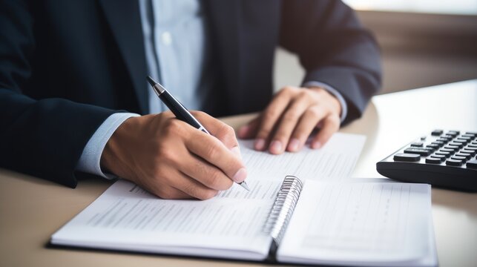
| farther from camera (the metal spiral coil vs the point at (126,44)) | point at (126,44) |
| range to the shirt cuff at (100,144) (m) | 0.765 |
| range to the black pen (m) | 0.744 |
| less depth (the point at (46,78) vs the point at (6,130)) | point at (6,130) |
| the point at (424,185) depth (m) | 0.745 |
